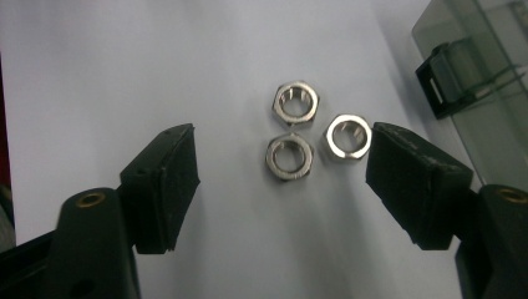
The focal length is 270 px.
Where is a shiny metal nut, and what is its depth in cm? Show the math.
Location: (290, 140)
Edges: (265, 156), (313, 156)
Size in pixels = 313 - 265 = 48 px
Physical size ≈ 2.2 cm
Distance = focal length · physical size / size in pixels = 270 · 2.2 / 48 = 12.4 cm
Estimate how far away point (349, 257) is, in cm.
12.1
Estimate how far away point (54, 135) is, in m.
0.146
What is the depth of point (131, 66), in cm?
15.2
